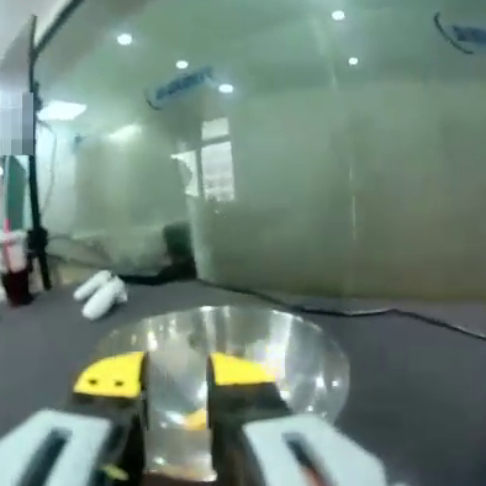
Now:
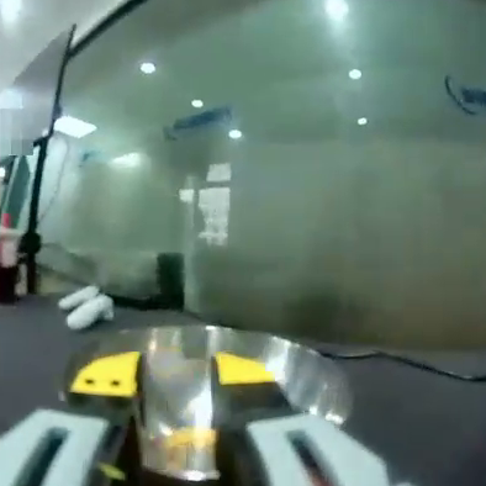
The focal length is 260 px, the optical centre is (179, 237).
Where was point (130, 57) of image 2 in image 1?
[102, 32]
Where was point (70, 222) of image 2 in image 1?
[75, 206]
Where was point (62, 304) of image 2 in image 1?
[77, 294]
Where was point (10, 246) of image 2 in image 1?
[16, 249]
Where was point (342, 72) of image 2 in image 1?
[324, 14]
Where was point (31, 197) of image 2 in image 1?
[30, 193]
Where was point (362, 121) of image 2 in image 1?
[352, 61]
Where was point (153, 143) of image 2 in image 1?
[144, 113]
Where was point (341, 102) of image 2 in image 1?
[327, 45]
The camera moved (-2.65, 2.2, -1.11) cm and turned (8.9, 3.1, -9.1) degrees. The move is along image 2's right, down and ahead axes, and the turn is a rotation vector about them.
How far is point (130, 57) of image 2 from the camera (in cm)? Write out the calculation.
Match in image 1: (102, 32)
Lens distortion: too large to triangulate
Depth: about 97.3 cm
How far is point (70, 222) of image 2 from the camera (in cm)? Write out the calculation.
Match in image 1: (75, 206)
Lens distortion: too large to triangulate
Depth: about 118.6 cm
